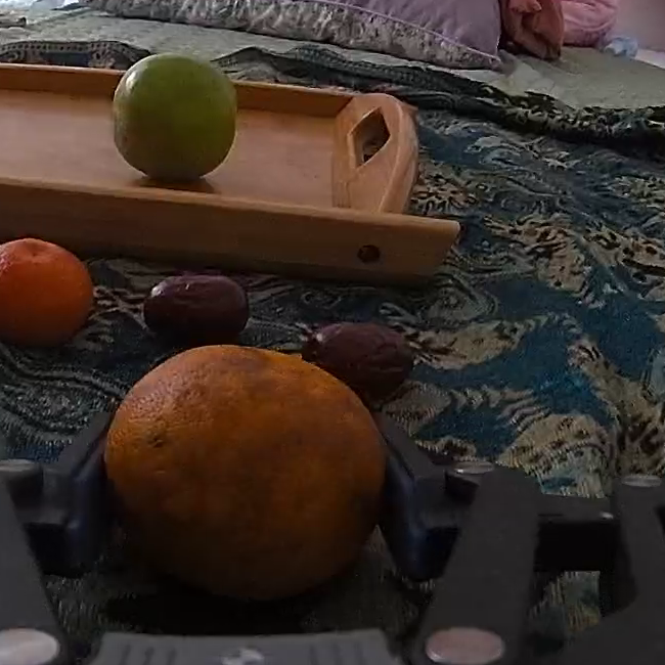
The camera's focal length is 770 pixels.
The width of the large orange is 43 mm.
Comparing the tray and the large orange, the smaller distance from the camera belongs to the large orange.
Between the large orange at (246, 470) and the tray at (72, 209), the distance is 193 mm.
